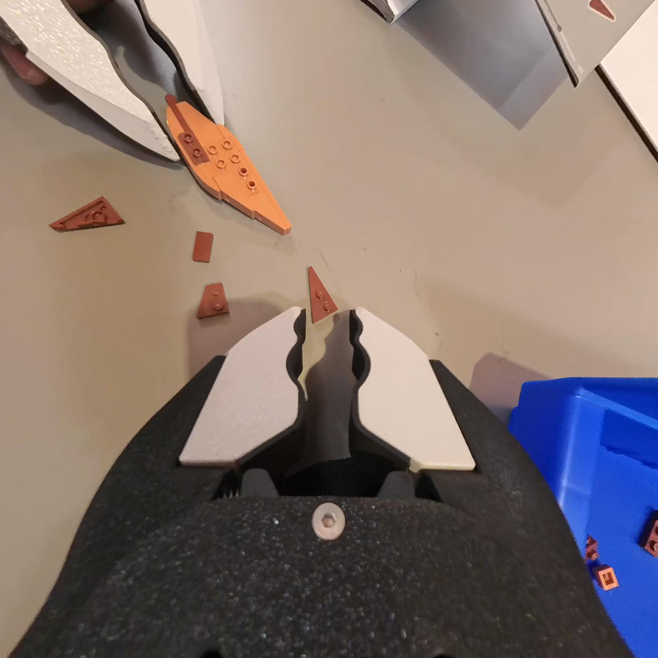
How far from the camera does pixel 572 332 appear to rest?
0.168 m

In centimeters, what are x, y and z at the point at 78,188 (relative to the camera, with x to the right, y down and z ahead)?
(-13.0, -7.3, 14.4)

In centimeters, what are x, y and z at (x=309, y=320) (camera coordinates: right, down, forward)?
(-1.0, -0.5, 14.8)

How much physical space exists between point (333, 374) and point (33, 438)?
0.448ft

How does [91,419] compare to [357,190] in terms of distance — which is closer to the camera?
[91,419]

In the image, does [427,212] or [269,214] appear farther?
[427,212]

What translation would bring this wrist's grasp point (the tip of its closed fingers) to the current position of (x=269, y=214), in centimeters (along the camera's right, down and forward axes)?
(-3.1, -5.2, 0.2)

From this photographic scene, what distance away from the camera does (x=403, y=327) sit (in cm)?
15.4

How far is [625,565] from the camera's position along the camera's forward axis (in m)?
0.143

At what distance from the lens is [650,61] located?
21.5cm

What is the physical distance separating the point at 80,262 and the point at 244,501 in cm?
15.2

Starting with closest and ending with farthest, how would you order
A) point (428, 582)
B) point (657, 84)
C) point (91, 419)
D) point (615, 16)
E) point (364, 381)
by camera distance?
1. point (428, 582)
2. point (364, 381)
3. point (91, 419)
4. point (615, 16)
5. point (657, 84)

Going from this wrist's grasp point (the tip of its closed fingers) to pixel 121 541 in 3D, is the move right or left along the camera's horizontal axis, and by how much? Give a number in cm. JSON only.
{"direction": "left", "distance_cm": 3.7}

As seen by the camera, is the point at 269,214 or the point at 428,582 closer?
the point at 428,582

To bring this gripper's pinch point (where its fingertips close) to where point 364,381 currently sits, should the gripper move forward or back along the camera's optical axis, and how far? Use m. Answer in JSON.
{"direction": "back", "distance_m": 0.059}

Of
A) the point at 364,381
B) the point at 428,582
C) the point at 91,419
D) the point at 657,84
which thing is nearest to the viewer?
the point at 428,582

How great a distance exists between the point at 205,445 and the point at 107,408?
95 mm

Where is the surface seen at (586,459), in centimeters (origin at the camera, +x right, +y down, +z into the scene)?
(9.3, 4.7, 10.0)

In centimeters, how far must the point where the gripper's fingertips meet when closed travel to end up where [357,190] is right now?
8.0

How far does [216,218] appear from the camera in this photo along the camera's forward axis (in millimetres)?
151

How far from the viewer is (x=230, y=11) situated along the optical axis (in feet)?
0.580

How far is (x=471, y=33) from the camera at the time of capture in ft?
0.662

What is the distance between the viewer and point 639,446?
0.125 m

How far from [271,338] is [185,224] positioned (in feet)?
0.306

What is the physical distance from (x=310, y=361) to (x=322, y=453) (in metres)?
0.046

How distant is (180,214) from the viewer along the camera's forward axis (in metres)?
0.149

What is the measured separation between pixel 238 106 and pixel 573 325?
242mm
